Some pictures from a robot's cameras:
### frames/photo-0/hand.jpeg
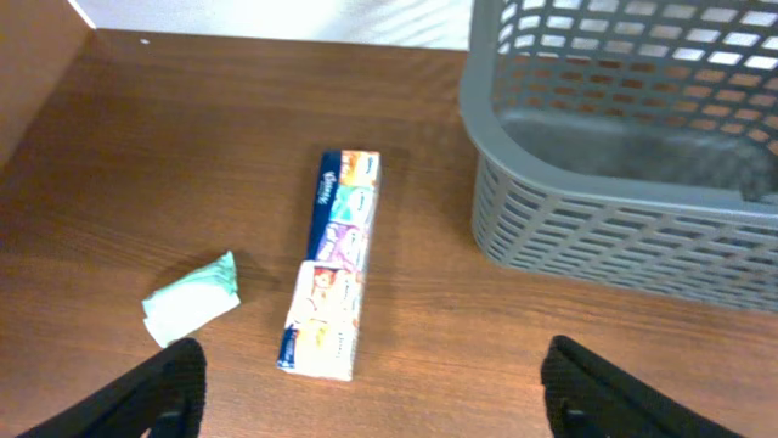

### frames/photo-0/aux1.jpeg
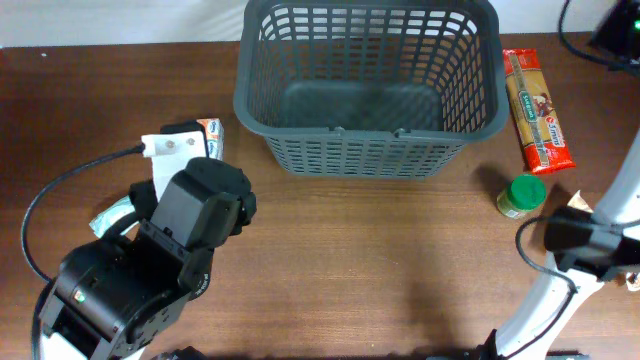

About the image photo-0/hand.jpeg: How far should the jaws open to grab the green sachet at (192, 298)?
0.060m

